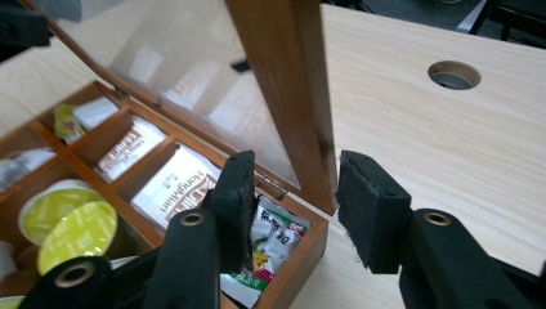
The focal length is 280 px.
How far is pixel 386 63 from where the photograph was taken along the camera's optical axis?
0.32 metres

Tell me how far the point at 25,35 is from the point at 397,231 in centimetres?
25.6

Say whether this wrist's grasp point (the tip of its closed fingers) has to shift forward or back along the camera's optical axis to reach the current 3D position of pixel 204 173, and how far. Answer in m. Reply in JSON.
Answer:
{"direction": "forward", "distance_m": 0.088}

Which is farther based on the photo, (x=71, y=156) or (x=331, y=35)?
(x=331, y=35)

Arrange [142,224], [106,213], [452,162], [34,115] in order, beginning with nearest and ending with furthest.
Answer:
[142,224] < [106,213] < [452,162] < [34,115]

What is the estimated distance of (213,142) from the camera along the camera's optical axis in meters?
0.20

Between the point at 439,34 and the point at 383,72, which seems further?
the point at 439,34

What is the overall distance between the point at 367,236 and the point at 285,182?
0.287ft

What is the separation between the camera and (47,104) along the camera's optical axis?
34.0 cm

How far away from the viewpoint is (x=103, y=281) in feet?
0.16

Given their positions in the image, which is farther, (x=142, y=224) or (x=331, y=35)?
(x=331, y=35)

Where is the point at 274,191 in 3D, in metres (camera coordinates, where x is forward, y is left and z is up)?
(0.172, -0.001, -0.023)

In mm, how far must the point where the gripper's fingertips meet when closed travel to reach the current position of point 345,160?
26

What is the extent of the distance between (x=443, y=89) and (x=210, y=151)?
24.2cm

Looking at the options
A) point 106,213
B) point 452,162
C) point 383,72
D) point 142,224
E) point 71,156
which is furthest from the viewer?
point 383,72

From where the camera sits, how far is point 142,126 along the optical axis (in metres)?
0.24

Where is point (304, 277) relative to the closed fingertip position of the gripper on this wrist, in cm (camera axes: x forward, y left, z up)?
(5.9, -1.1, -6.9)

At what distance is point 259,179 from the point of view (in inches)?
6.98

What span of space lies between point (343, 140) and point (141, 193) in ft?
0.56

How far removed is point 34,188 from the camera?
0.20 meters

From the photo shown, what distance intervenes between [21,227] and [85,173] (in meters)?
0.05

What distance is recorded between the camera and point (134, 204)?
189 mm

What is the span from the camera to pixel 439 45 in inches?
12.85

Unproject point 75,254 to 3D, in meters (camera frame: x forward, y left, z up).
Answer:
(0.171, 0.121, -0.062)

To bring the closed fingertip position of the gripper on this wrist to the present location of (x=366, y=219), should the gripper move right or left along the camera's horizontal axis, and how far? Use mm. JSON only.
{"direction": "right", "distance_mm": 17}

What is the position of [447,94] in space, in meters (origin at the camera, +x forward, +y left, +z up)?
(0.277, -0.174, 0.059)
